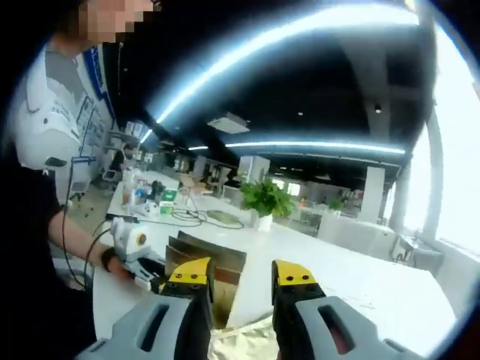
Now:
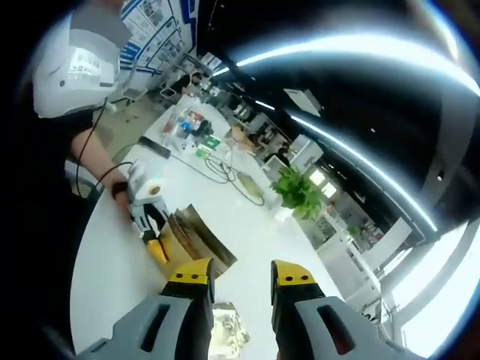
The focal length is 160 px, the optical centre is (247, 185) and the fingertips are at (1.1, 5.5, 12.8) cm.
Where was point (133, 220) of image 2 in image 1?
[134, 276]
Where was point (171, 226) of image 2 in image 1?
[171, 259]
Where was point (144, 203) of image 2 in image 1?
[138, 257]
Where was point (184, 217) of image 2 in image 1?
[179, 242]
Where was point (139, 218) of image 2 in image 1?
[139, 272]
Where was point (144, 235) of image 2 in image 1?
[151, 284]
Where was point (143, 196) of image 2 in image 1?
[134, 249]
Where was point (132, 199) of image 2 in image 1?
[124, 257]
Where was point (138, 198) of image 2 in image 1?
[129, 252]
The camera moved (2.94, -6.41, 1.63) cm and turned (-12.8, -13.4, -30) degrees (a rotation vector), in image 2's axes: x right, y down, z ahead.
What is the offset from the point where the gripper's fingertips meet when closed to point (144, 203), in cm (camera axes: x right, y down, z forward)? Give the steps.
Match in image 1: (138, 257)
Lens distortion: noticeable, but triangulation still works here
With the camera's turn undone = (138, 257) rotated by (12.8, 13.4, 30) degrees = (178, 168)
Disparity in y = 168 − 203 = -35 px
Pixels from centre = 168 − 185 = -17 px
Depth = (focal length × move down − pixels from centre × move ahead) ÷ disparity = (160 × (-6.41) − (-17) × 1.63) ÷ (-35) = (-1025.6 − (-27.71)) ÷ (-35) = -997.89 ÷ (-35) = 28.5 cm
Right of the camera ≈ -21.8 cm
Down from the camera ≈ 3.9 cm
Offset = (right, down, depth) − fingertips = (-21.8, 3.9, 28.5) − (1.1, 5.5, 12.8) = (-22.9, -1.6, 15.7) cm
Between the fingers? no
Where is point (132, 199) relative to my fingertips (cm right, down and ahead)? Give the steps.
Match in image 1: (124, 257)
Lens distortion: too large to triangulate
Depth ≈ 25.0 cm
Right of the camera ≈ -22.4 cm
Down from the camera ≈ 2.7 cm
Offset = (right, down, depth) − fingertips = (-22.4, 2.7, 25.0) − (1.1, 5.5, 12.8) = (-23.5, -2.8, 12.2) cm
Between the fingers? no
